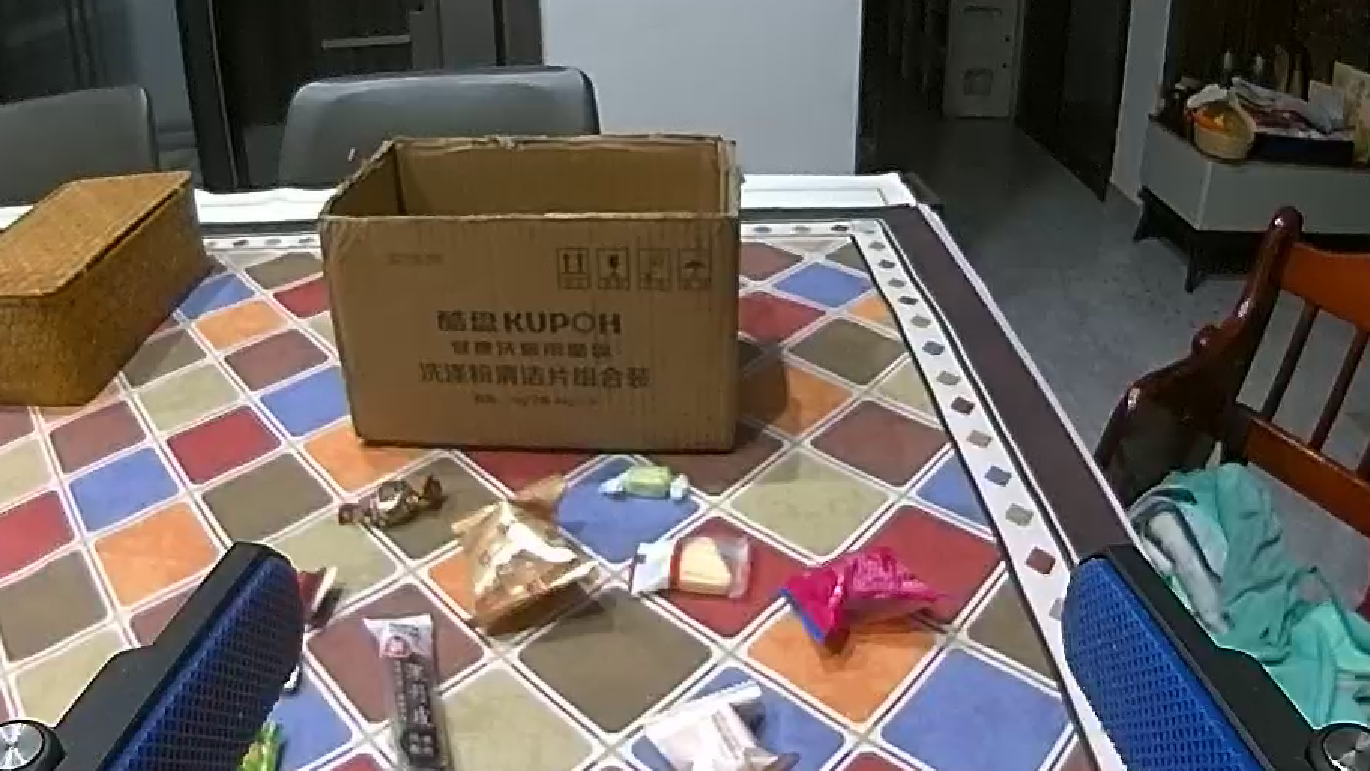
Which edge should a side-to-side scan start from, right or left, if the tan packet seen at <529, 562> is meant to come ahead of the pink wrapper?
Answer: left
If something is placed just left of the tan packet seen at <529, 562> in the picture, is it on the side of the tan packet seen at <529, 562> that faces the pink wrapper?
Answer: no
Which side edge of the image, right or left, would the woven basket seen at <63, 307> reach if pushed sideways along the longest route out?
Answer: right
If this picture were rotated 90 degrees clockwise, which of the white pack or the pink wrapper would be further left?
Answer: the white pack
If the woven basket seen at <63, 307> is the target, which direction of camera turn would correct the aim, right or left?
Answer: left
